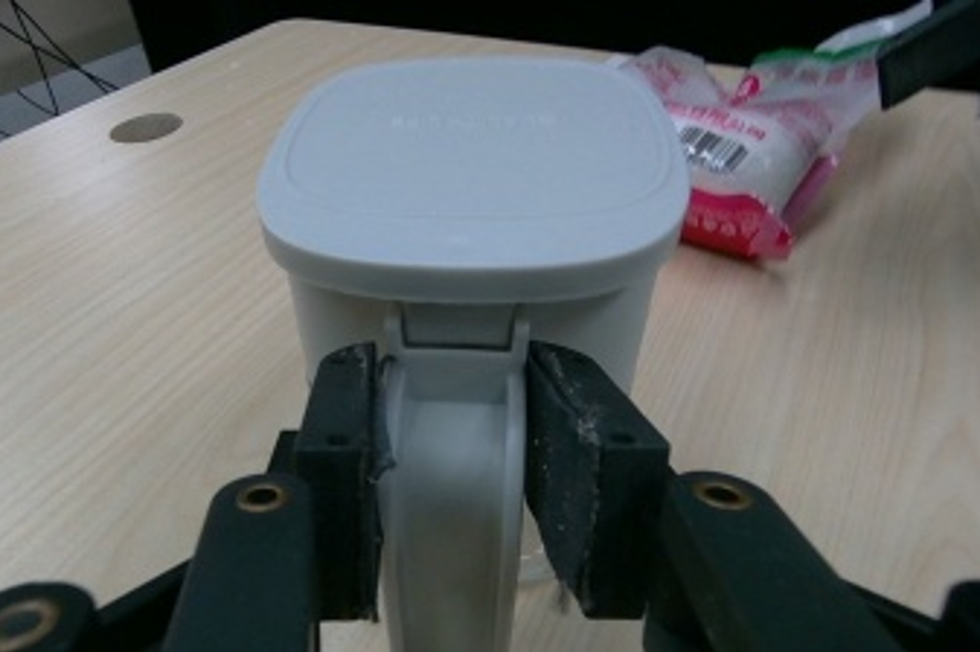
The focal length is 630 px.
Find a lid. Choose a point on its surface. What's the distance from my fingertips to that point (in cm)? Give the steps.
Where the fingertips would meet: at (455, 391), depth: about 11.4 cm
Lid: at (475, 179), depth: about 9.4 cm
Ahead = object depth - fingertip depth = 9.4 - 11.4 = -2.0 cm
Right of the fingertips: about 0.1 cm
Down from the fingertips: about -3.3 cm
Distance = sqrt(ahead^2 + right^2 + down^2) = sqrt((-2.0)^2 + 0.1^2 + (-3.3)^2) = 3.9 cm
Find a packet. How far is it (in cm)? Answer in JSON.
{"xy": [763, 132], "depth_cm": 26.5}
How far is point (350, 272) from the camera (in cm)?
8.5
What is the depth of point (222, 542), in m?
0.062
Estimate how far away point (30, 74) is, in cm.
143.7
